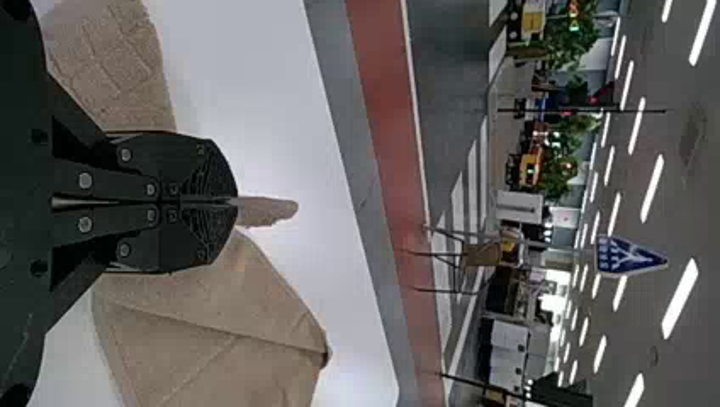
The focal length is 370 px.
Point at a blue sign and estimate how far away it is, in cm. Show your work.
Position in the image: (624, 258)
Endpoints: (596, 256), (664, 256)
Size in the image = 664 − 596 = 68 px
Real size ≈ 56.5 cm
Distance = focal length × real size / size in the image = 370 × 56.5 / 68 = 307.4 cm
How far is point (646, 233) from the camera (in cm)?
599.6
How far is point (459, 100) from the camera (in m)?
4.672
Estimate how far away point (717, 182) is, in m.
3.827
